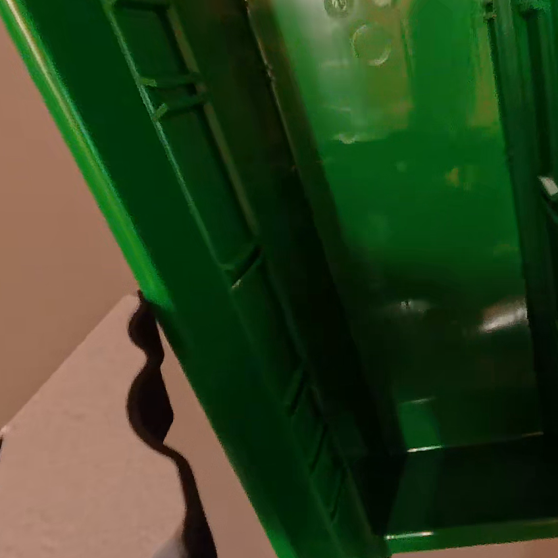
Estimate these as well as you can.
What's the range from the camera to pixel <475, 335>? Reply in plain English.
It's 20.1 centimetres away.
What's the range from the camera to pixel <548, 4>? Reply in plain English.
Maybe 11.1 centimetres.
Is pixel <295, 137> nearer the camera than pixel <130, 32> is?
no
Which is further off, pixel <348, 175> or pixel <64, 347>? Reply in plain English.
My answer is pixel <64, 347>.
